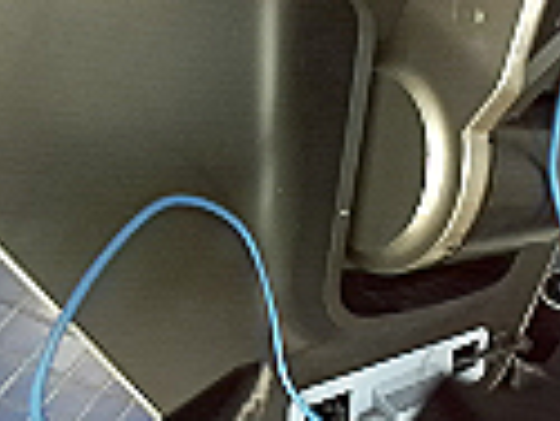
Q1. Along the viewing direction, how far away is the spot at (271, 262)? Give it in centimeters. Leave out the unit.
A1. 23.6

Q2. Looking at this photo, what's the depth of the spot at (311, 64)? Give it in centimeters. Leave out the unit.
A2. 21.2

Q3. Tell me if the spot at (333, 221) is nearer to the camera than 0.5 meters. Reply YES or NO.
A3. YES.

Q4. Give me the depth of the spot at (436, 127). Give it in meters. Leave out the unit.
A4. 0.178

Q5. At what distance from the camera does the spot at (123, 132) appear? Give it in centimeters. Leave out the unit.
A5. 19.1

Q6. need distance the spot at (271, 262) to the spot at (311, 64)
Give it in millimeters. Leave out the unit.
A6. 112

